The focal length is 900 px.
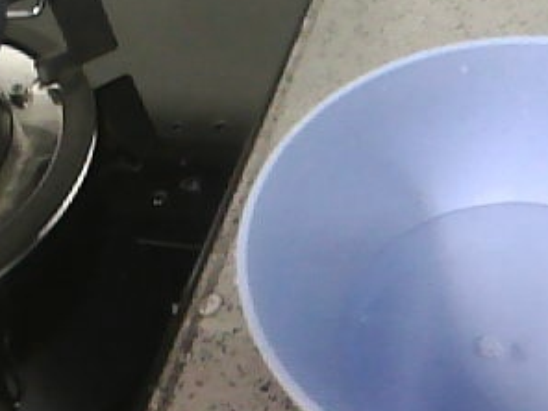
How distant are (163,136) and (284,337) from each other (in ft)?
0.52

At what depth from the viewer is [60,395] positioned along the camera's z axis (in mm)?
307

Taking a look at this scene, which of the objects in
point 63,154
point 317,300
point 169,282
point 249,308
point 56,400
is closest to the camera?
point 249,308

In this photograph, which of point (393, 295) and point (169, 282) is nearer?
point (393, 295)

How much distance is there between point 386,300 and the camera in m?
0.29

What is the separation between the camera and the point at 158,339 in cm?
31.5

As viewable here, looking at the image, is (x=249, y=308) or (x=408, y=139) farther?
(x=408, y=139)

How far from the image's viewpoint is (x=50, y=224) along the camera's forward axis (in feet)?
1.14

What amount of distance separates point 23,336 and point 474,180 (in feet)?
0.55

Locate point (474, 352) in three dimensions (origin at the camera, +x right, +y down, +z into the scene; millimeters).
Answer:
(63, 46, 279)

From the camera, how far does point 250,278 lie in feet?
0.78

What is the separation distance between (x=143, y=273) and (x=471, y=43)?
0.14 meters

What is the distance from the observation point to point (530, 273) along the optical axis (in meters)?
0.29

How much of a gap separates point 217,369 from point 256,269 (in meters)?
0.07

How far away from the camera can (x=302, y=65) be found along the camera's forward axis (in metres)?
0.40

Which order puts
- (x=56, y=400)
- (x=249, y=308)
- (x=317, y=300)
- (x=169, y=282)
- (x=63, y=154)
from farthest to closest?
1. (x=63, y=154)
2. (x=169, y=282)
3. (x=56, y=400)
4. (x=317, y=300)
5. (x=249, y=308)

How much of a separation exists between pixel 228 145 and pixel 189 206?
0.03m

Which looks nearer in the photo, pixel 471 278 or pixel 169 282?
pixel 471 278

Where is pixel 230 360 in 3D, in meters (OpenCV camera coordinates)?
(-0.015, 0.053, 0.308)

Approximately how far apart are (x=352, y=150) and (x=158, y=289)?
9.2 centimetres

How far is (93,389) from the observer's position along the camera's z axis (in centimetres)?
30.6

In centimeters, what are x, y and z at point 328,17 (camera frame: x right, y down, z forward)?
(2.5, -8.6, 41.9)

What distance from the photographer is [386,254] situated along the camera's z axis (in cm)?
30.3
